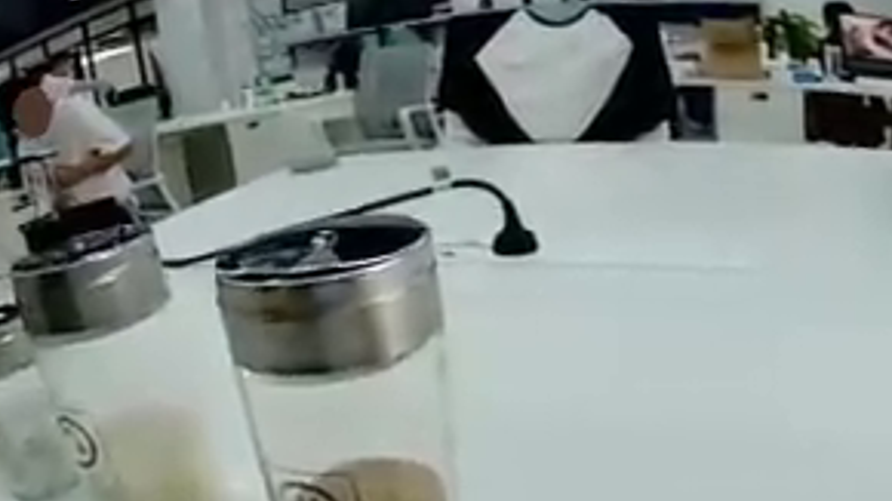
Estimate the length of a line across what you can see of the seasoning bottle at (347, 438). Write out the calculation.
Actual size ≈ 4.7 cm
Opposite edges: (262, 451), (448, 423)
Size in the image = √((448 − 262)² + (451 − 423)²) = 188 px
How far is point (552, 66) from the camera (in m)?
1.15
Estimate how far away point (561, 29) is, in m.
1.14
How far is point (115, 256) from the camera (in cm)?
19.5
